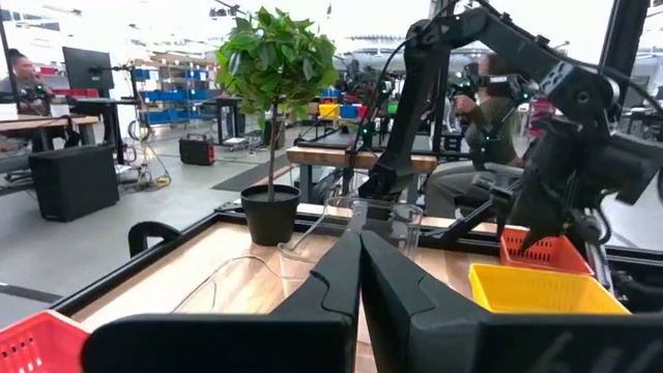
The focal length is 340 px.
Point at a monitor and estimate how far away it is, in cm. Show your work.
Location: (88, 62)
Opposite edges: (67, 67), (111, 69)
Size in the image = sqrt((111 - 67)^2 + (69 - 67)^2) = 44 px
Physical size: about 53.7 cm
Depth = focal length * physical size / size in the image = 340 * 53.7 / 44 = 415.0 cm
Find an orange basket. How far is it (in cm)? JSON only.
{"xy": [551, 255], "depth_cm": 62.9}
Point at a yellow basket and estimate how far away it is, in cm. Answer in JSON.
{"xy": [512, 290], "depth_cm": 47.7}
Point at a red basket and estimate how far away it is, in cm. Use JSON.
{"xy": [42, 341], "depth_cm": 36.1}
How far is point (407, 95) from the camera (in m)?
0.61
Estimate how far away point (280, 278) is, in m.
0.57
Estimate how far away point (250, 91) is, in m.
0.58
